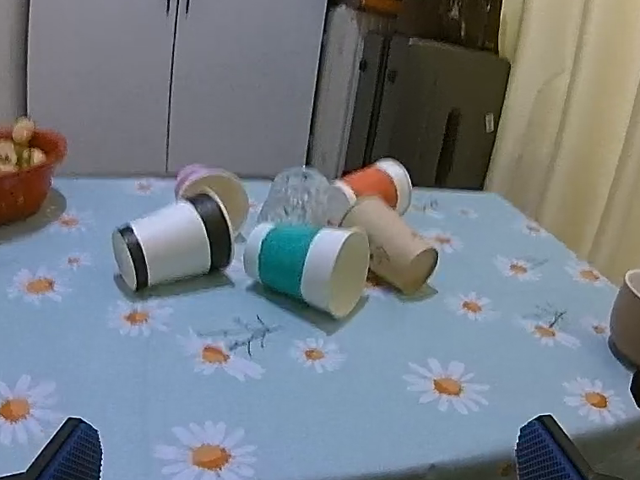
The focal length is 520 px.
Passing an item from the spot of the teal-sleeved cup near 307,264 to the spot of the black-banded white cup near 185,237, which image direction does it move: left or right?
Left.

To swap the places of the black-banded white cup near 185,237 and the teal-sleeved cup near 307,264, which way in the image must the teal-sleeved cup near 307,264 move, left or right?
Left.

